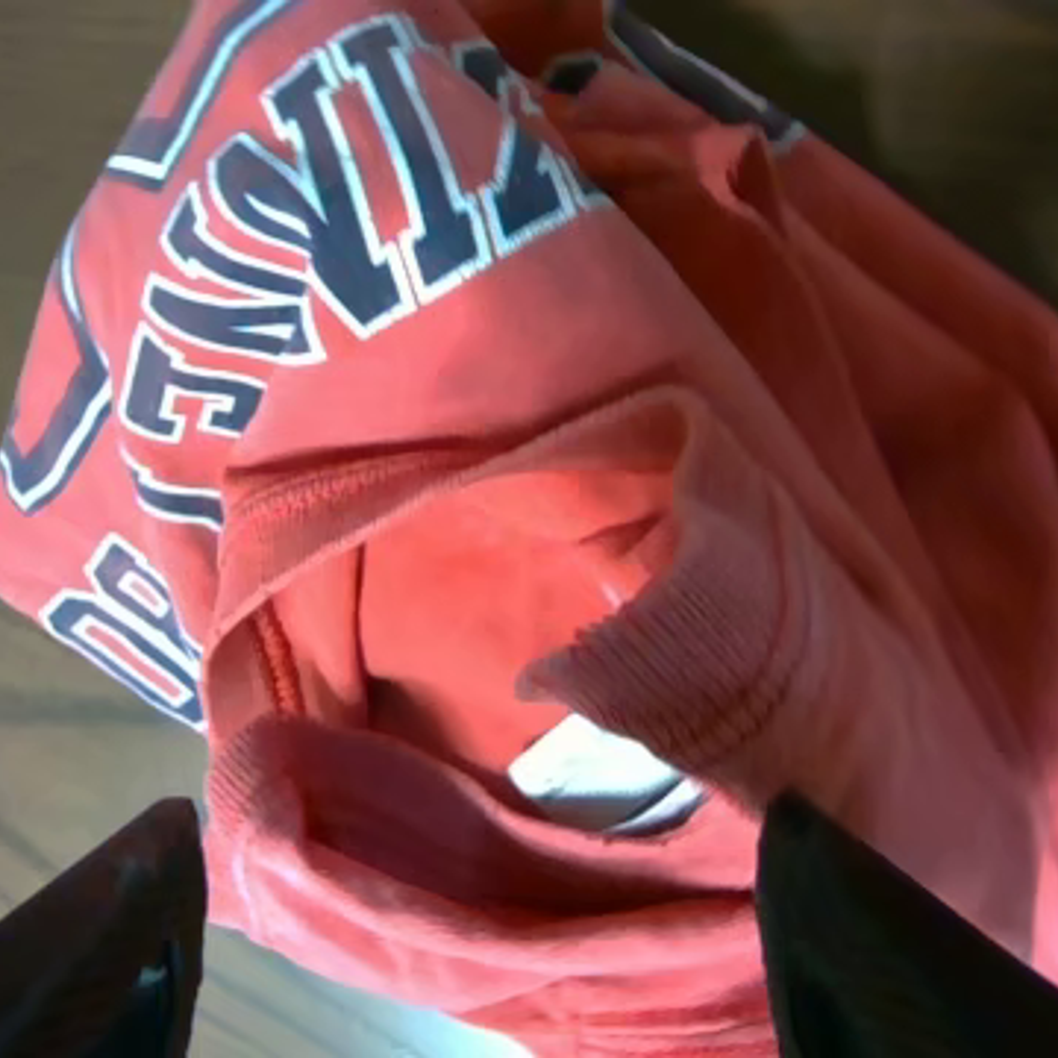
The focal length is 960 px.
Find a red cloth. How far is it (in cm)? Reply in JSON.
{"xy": [709, 480], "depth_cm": 11.0}
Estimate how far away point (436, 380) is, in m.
0.129
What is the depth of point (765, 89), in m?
0.182
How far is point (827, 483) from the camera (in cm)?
13.0
